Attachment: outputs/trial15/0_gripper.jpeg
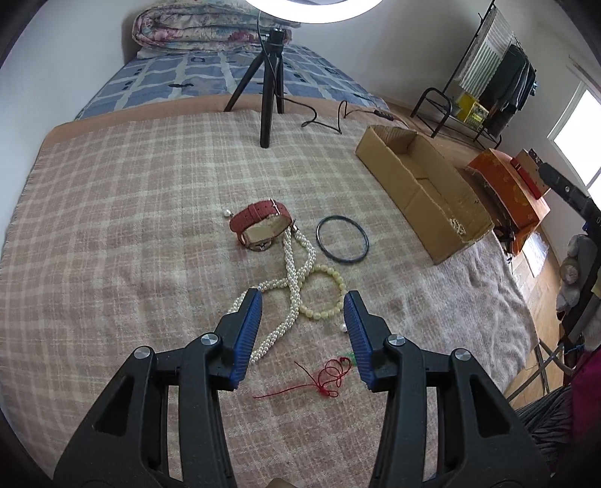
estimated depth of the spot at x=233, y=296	21 centimetres.
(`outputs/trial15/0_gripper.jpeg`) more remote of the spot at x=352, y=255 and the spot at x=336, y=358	The spot at x=352, y=255.
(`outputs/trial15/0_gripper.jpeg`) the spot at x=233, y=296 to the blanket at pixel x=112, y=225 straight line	17 centimetres.
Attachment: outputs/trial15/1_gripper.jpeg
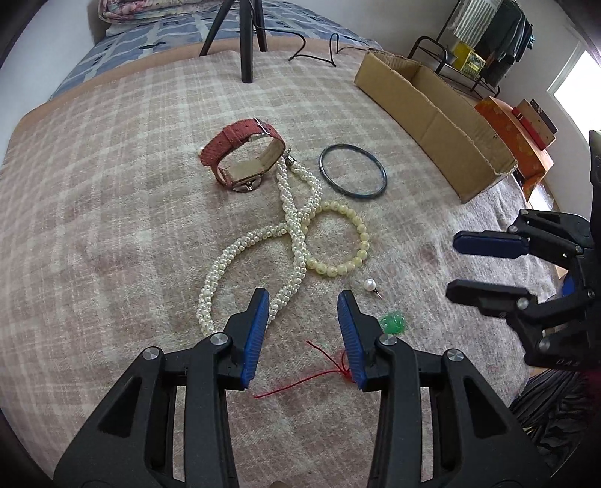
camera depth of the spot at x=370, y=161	23 centimetres.
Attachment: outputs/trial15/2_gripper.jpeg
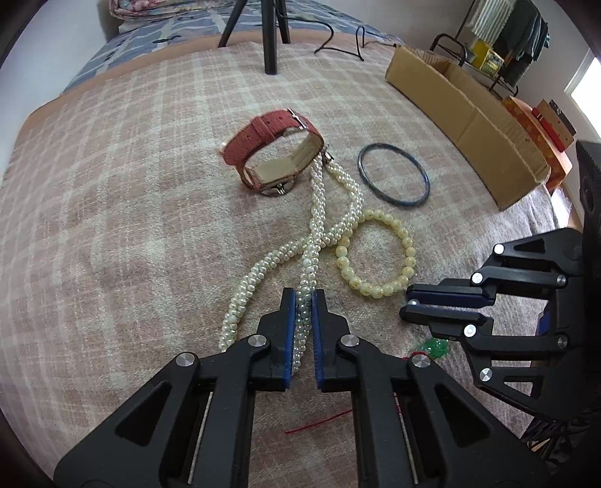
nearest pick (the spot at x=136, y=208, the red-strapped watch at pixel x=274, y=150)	The spot at x=136, y=208.
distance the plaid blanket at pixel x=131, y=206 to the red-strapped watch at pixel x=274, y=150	12 centimetres.
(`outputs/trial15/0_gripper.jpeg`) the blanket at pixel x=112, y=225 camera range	21 centimetres.
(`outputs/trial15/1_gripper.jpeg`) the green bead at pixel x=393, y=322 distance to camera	16 centimetres.
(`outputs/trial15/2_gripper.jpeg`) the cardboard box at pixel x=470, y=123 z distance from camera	19 centimetres.
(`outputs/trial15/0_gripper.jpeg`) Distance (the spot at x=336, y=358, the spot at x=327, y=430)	8 centimetres.
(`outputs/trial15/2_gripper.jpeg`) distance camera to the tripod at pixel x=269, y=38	21 centimetres.
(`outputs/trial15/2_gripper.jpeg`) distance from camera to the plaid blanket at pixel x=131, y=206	13 centimetres.
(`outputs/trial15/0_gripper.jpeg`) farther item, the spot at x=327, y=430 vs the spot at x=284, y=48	The spot at x=284, y=48.
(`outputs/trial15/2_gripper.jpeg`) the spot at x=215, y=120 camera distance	18 centimetres.
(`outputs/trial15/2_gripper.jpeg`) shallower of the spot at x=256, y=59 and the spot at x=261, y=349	The spot at x=261, y=349.
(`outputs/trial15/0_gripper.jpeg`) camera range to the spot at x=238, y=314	10 centimetres.
